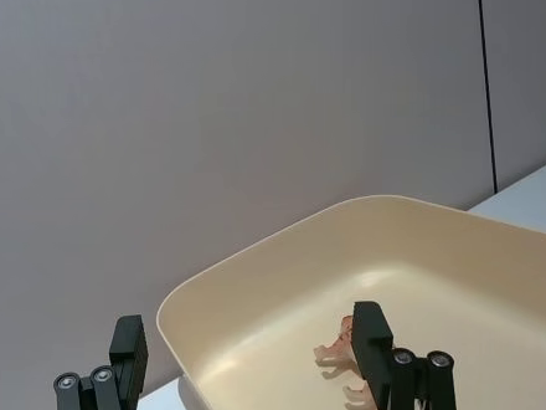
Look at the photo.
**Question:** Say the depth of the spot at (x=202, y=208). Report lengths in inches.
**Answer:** Approx. 15.5in.

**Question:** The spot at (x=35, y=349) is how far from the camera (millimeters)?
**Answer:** Approx. 336mm.

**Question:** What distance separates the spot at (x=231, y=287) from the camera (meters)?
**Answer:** Approx. 0.408m.

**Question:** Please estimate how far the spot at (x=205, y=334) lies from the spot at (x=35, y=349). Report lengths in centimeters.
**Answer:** Approx. 13.0cm.

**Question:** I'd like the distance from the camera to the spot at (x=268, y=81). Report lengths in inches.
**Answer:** Approx. 16.1in.

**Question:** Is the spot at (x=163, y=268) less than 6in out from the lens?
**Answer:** No.

